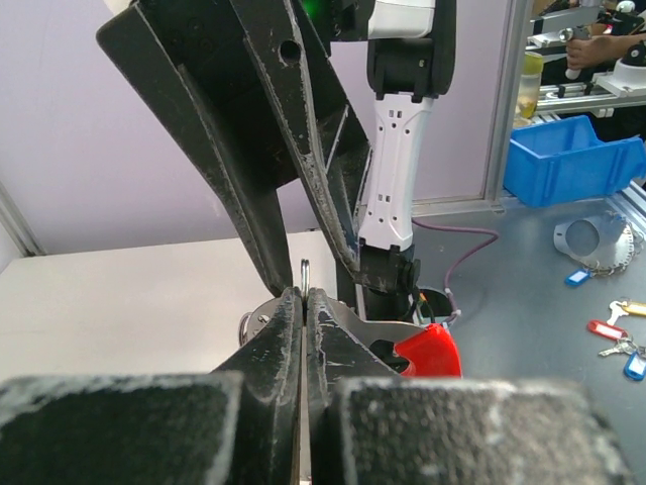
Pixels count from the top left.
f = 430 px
From where the picture was taken, the spot at (x=47, y=171) is about 86 cm away.
Between the spot at (x=468, y=108) and the spot at (x=3, y=370), the one that comes first in depth is the spot at (x=3, y=370).
The spot at (x=419, y=39) has a depth from the camera of 48 cm.
The depth of the spot at (x=512, y=120) is 81 cm.
The straight-line distance between the spot at (x=419, y=39) and the spot at (x=47, y=171) is 77 cm.
The z-distance from the camera to the spot at (x=341, y=289) is 74 cm.
The vector from the spot at (x=512, y=120) to the spot at (x=3, y=370) has a length of 97 cm.
